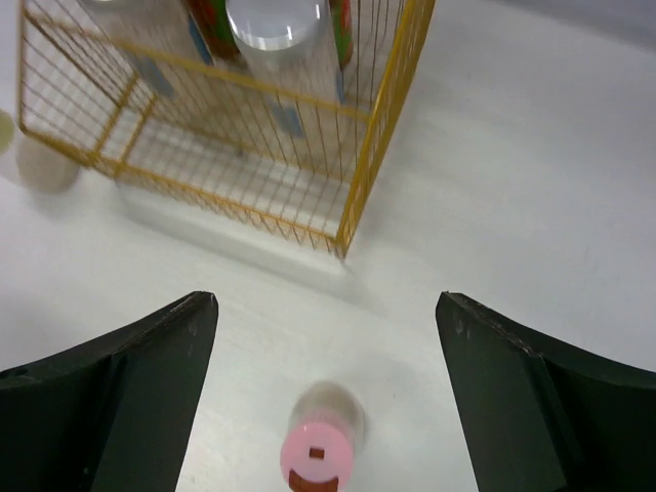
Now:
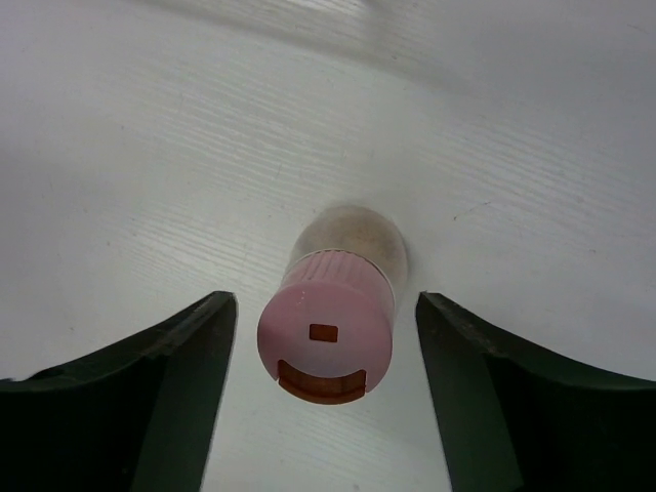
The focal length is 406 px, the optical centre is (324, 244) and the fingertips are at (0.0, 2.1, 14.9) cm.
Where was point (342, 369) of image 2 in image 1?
[326, 476]
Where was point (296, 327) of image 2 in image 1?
[302, 449]
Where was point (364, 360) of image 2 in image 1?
[338, 470]
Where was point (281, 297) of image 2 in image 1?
[295, 431]
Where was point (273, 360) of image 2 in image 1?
[287, 470]
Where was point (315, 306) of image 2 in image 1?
[313, 436]
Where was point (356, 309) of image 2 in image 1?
[335, 439]
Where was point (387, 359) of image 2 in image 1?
[350, 473]
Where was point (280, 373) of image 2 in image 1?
[290, 479]
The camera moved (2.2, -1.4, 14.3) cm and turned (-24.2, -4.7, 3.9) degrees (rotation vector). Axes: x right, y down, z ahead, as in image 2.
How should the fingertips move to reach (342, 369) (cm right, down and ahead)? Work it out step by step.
Match in image 1: (326, 476)
Lens distortion: small
Corrected for the turn = (326, 476) rotated by (24.2, 4.7, -3.9) degrees = (366, 282)
Parallax in y = 282 - 369 = -87 px
Pixels from centre = 282 - 244 = 38 px
Depth = (focal length * move down - pixels from centre * move ahead) / parallax = (406 * (-1.4) - 38 * 14.3) / (-87) = (-568.4 - 543.4) / (-87) = -1111.8 / (-87) = 12.8 cm
Right of the camera = (x - centre x) * depth / focal length = (342 - 324) * 12.8 / 406 = 0.6 cm
Down from the camera = (y - centre y) * depth / focal length = (369 - 244) * 12.8 / 406 = 3.9 cm
From the fingertips = (right, down, depth) - fingertips = (0.6, 3.9, 12.8) - (0.0, 2.1, 14.9) = (0.6, 1.8, -2.1) cm
Would the fingertips close on that exact spot? maybe
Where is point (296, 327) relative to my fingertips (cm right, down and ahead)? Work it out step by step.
Match in image 1: (302, 449)
Lens distortion: small
Corrected for the turn = (302, 449) rotated by (24.2, 4.7, -3.9) degrees = (343, 262)
Parallax in y = 262 - 327 = -65 px
Pixels from centre = 262 - 244 = 18 px
Depth = (focal length * move down - pixels from centre * move ahead) / parallax = (406 * (-1.4) - 18 * 14.3) / (-65) = (-568.4 - 257.4) / (-65) = -825.8 / (-65) = 12.7 cm
Right of the camera = (x - centre x) * depth / focal length = (296 - 324) * 12.7 / 406 = -0.9 cm
Down from the camera = (y - centre y) * depth / focal length = (327 - 244) * 12.7 / 406 = 2.6 cm
From the fingertips = (right, down, depth) - fingertips = (-0.9, 2.6, 12.7) - (0.0, 2.1, 14.9) = (-0.9, 0.5, -2.2) cm
Would the fingertips close on that exact spot? maybe
